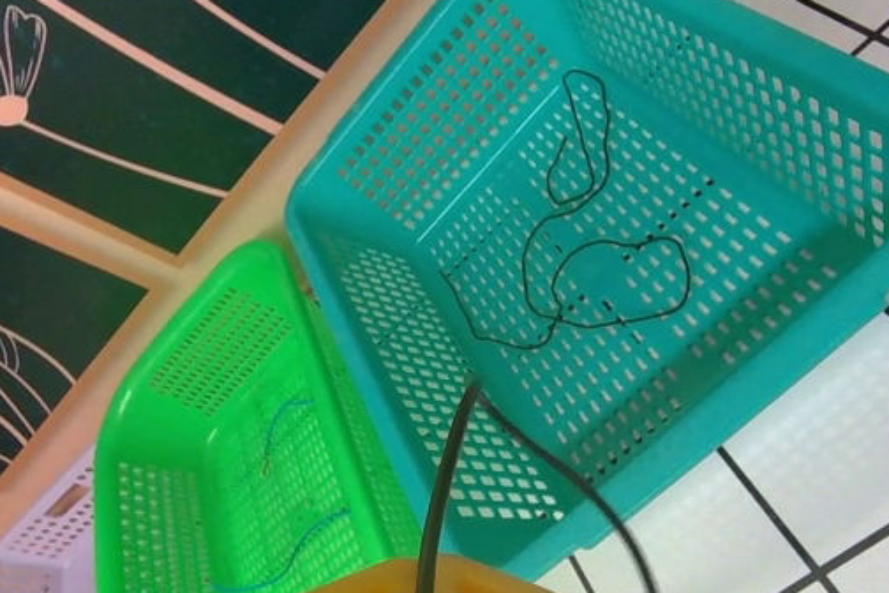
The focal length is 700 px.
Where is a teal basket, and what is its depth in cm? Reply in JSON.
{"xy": [612, 196], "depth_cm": 44.7}
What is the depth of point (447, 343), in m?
0.472
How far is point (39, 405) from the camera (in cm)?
66.8
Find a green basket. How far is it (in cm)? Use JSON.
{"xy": [240, 449], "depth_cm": 63.0}
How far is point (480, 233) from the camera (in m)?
0.516
